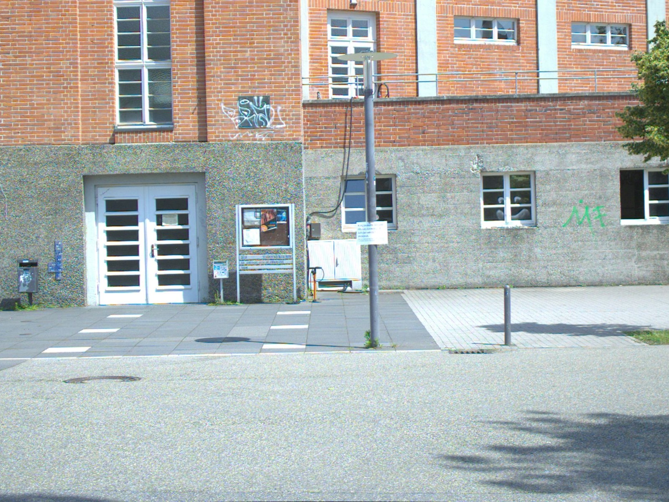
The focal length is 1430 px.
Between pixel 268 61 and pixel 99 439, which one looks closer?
pixel 99 439

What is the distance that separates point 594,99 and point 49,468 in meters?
23.2

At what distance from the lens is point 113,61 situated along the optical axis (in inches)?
1085

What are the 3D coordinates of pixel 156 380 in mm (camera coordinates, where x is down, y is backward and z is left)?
(1346, -14948, 1863)

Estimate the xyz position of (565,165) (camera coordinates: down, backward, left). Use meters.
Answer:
(-1.80, -30.33, -4.88)

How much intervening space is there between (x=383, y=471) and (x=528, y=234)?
72.2 ft

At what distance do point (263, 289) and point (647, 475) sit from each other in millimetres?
19088

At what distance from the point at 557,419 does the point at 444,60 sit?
22.4 m

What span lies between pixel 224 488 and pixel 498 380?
21.2ft

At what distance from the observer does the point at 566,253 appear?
99.6ft

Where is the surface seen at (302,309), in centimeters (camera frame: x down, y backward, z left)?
(104, -2562, 57)

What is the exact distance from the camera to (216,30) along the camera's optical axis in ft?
90.2

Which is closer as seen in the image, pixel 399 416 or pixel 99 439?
pixel 99 439

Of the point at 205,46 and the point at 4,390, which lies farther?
the point at 205,46

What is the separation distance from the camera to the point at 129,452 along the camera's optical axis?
31.1 feet

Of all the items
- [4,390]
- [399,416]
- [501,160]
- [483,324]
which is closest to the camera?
[399,416]

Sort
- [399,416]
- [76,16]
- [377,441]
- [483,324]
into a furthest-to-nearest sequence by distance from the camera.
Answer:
1. [76,16]
2. [483,324]
3. [399,416]
4. [377,441]

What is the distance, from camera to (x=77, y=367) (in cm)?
1702

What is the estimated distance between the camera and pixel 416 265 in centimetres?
3040

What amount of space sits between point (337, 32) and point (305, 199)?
5.75m

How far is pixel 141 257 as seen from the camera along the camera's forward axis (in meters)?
27.8

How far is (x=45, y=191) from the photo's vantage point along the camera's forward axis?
27464 mm

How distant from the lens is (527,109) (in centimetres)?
3034
